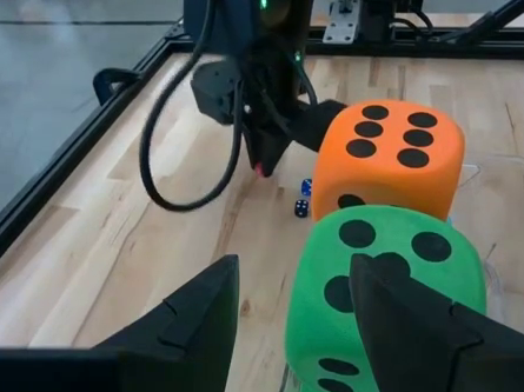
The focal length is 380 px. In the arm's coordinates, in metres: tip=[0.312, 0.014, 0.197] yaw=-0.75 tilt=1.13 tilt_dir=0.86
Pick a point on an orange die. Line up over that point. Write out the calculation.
Orange die: at (391, 151)
Where the gripper would land: (302, 346)
Gap right in the image: about 0.059 m
Gap up in the image: about 0.108 m
Image right, in the arm's axes = (cos(yaw), sin(yaw)) = (cos(-0.75), sin(-0.75)) = (0.732, -0.682)
Image up, in the arm's axes = (-sin(yaw), cos(yaw)) = (0.682, 0.732)
Move = gap right * image right + gap up * image up = 0.059 * (0.732, -0.682) + 0.108 * (0.682, 0.732) = (0.117, 0.039) m
New position = tip + move = (0.312, 0.014) + (0.117, 0.039) = (0.429, 0.053) m
Distance to move = sqrt(0.117^2 + 0.039^2) = 0.123 m
Lined up already (within 0.02 m)? 0.123 >= 0.02, so no
